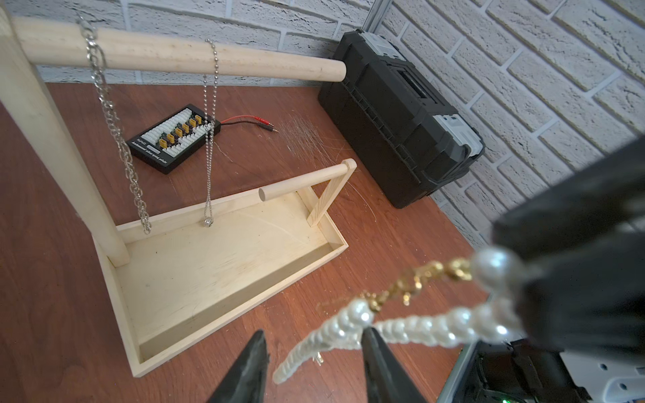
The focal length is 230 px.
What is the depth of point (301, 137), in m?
0.545
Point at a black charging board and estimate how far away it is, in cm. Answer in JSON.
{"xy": [148, 151], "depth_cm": 34.6}
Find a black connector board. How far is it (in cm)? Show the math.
Position in the image: (169, 141)
Opposite edges: (142, 160), (209, 117)
Apparent size = sqrt((209 - 142)^2 + (160 - 117)^2) = 80 px
Actual size: about 13.6 cm
Distance = focal length * actual size / apparent size = 230 * 13.6 / 80 = 39.1 cm
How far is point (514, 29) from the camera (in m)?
0.472
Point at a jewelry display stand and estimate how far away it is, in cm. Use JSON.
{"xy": [180, 290], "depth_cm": 28.5}
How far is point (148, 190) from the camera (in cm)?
33.4
